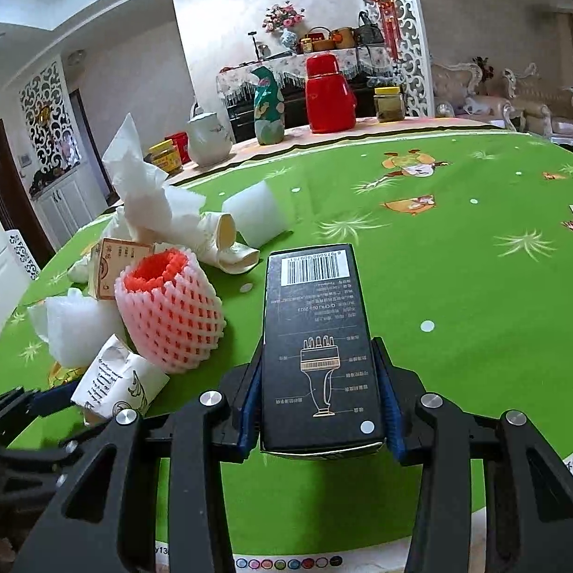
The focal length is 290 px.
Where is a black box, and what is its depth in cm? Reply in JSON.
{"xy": [319, 386], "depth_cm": 8.7}
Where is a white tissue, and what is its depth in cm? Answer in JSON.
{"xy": [260, 220], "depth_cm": 29.5}
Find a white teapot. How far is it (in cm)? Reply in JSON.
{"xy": [210, 144], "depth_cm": 66.3}
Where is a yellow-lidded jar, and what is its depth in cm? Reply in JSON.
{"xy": [389, 102], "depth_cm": 71.7}
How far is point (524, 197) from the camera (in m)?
0.298
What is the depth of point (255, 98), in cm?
71.6
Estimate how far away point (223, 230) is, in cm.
24.7
